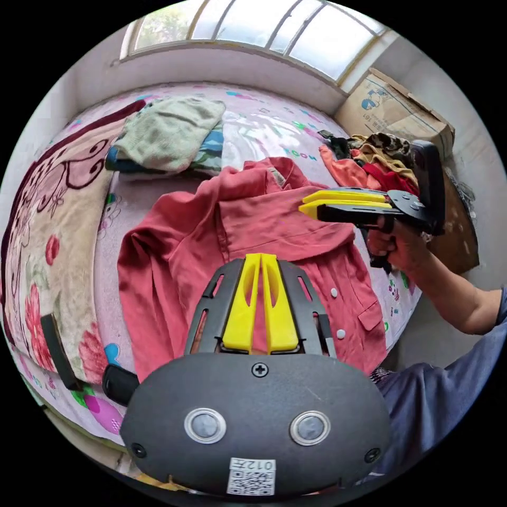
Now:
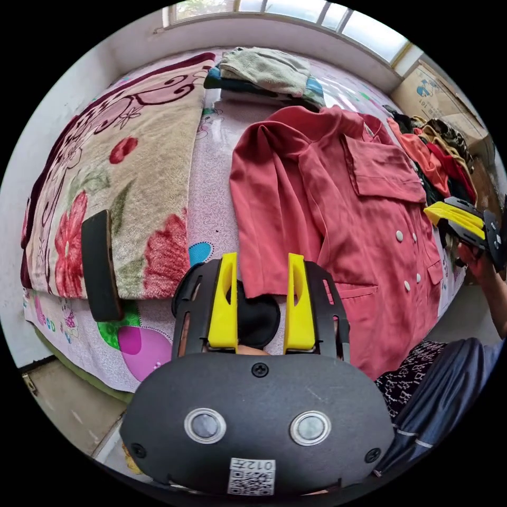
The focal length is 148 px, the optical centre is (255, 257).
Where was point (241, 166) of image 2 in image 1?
[124, 276]
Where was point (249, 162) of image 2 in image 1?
[131, 271]
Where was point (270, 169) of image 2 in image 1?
[147, 276]
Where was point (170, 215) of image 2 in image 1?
[84, 331]
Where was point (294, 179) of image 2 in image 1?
[170, 282]
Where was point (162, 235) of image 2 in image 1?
[84, 345]
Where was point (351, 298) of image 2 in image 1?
hidden
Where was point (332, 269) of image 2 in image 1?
hidden
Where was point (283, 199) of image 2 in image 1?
[158, 307]
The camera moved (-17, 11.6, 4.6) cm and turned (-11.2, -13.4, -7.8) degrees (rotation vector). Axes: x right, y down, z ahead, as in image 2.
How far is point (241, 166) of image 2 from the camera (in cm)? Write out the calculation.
Same point in image 1: (124, 276)
Lens distortion: too large to triangulate
Depth by eye ≈ 22.6 cm
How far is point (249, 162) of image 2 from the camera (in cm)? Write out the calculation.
Same point in image 1: (131, 271)
Lens distortion: too large to triangulate
Depth by eye ≈ 23.2 cm
